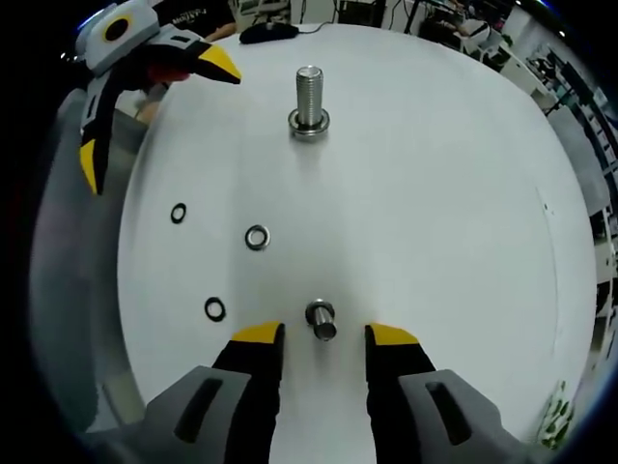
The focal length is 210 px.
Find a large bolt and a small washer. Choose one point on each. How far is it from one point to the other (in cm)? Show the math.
Large bolt: pixel (310, 120), depth ≈ 14.8 cm
Small washer: pixel (254, 246), depth ≈ 14.4 cm
Offset across the image ≈ 10.9 cm
Depth offset = 14.8 − 14.4 = 0.4 cm
Distance = √(offset across the image² + depth offset²) = √(10.9² + 0.4²) = 10.9 cm
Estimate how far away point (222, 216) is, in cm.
15.0
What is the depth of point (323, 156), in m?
0.164
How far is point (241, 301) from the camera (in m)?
0.135
